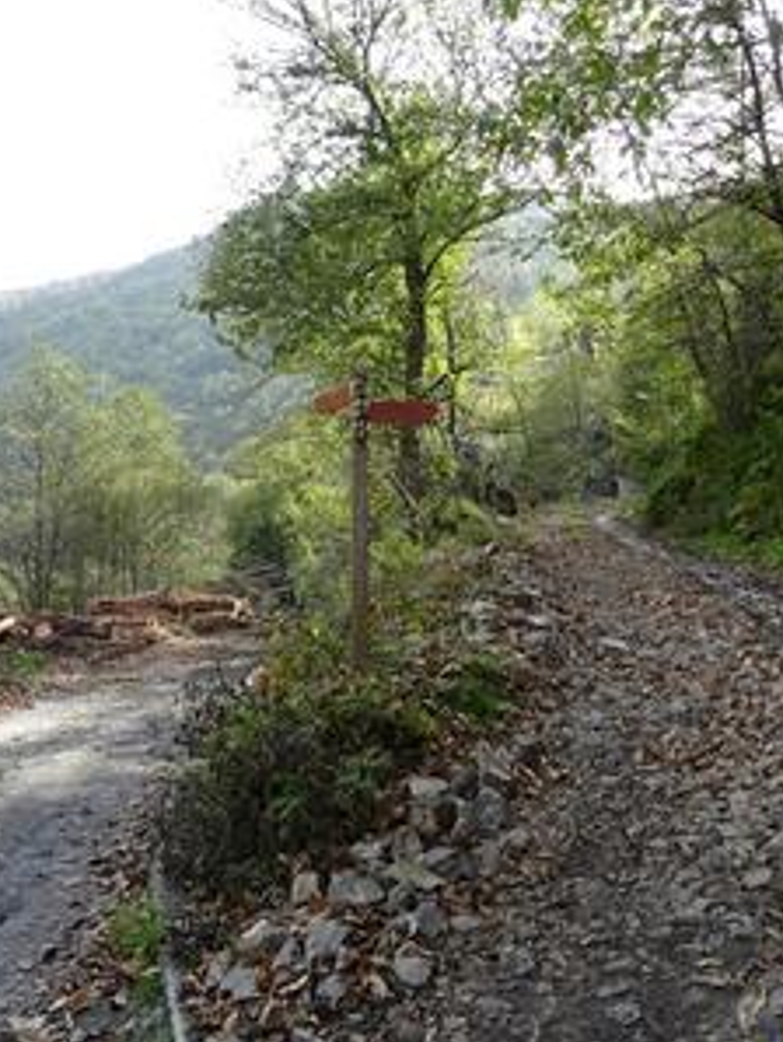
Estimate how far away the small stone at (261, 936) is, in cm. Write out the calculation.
Edges: (238, 948), (284, 928)
Real span: about 26.5 cm
Span in pixels = sqrt((284 - 238)^2 + (948 - 928)^2) = 50 px
Focal length: about 1100 px
Distance = focal length * real span / span in pixels = 1100 * 26.5 / 50 = 583.0 cm
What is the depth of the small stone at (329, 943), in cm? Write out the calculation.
Edges: (320, 916), (320, 964)
Real span: about 23.7 cm
Span in pixels = 964 - 916 = 48 px
Distance = focal length * real span / span in pixels = 1100 * 23.7 / 48 = 543.1 cm
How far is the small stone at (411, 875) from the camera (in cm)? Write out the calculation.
Edges: (386, 866), (443, 884)
Real span: about 32.1 cm
Span in pixels = sqrt((443 - 386)^2 + (884 - 866)^2) = 60 px
Distance = focal length * real span / span in pixels = 1100 * 32.1 / 60 = 588.5 cm
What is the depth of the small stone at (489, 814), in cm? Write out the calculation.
Edges: (489, 787), (489, 835)
Real span: about 29.0 cm
Span in pixels = 835 - 787 = 48 px
Distance = focal length * real span / span in pixels = 1100 * 29.0 / 48 = 664.6 cm
